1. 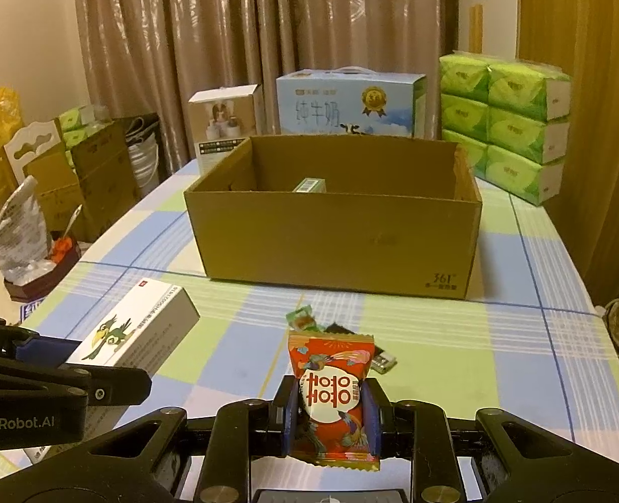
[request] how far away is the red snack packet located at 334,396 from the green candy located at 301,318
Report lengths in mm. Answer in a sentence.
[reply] It comes to 271 millimetres.
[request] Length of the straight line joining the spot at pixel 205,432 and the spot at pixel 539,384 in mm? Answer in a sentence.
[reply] I get 344 millimetres.
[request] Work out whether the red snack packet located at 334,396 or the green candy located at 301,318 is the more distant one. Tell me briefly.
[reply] The green candy.
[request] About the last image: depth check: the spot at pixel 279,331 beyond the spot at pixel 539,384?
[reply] yes
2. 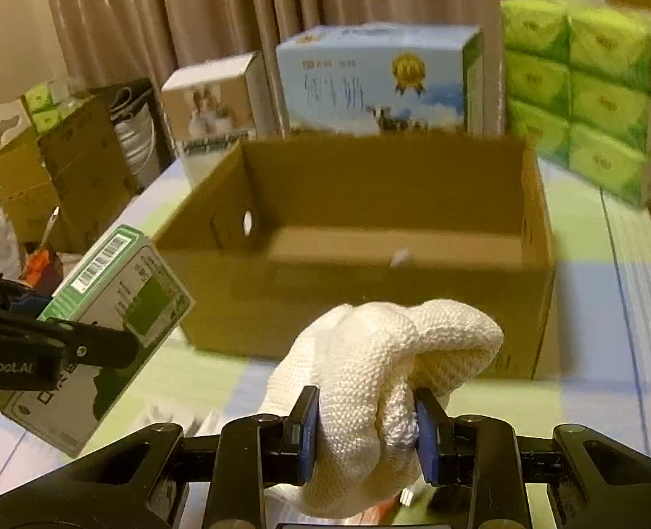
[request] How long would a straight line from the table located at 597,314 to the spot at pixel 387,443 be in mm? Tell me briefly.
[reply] Close to 376 millimetres.
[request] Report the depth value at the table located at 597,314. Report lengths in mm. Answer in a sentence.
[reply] I'd say 395 millimetres.
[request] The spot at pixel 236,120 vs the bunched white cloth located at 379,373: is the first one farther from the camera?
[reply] yes
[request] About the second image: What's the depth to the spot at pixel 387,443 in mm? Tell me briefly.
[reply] Somewhere near 115 millimetres.
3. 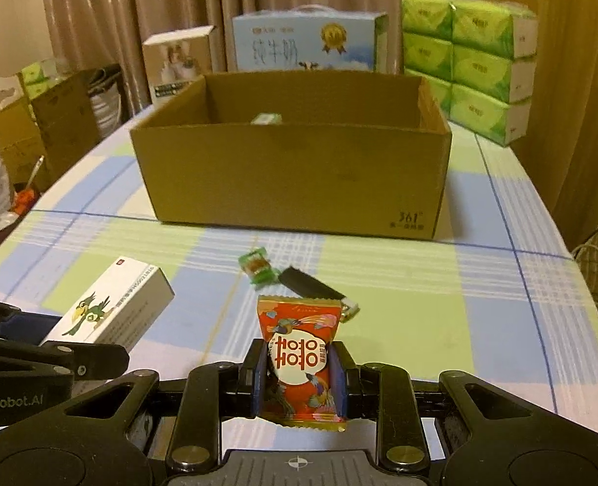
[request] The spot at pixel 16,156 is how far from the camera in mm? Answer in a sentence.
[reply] It's roughly 1003 millimetres from the lens.
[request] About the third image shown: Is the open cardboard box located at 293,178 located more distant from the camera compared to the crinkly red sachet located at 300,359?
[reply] yes
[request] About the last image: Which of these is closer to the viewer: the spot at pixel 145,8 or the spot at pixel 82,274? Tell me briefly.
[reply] The spot at pixel 82,274, by the look of it.
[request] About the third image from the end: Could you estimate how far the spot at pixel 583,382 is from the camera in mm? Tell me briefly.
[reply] Approximately 296 millimetres.
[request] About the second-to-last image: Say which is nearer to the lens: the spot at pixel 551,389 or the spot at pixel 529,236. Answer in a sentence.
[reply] That's the spot at pixel 551,389.
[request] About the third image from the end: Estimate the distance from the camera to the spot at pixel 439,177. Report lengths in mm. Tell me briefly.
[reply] 551 millimetres.
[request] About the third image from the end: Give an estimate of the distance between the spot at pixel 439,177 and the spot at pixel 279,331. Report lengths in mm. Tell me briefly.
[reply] Close to 339 millimetres.
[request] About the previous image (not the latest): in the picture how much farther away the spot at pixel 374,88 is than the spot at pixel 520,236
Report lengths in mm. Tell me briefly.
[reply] Looks like 81 millimetres.
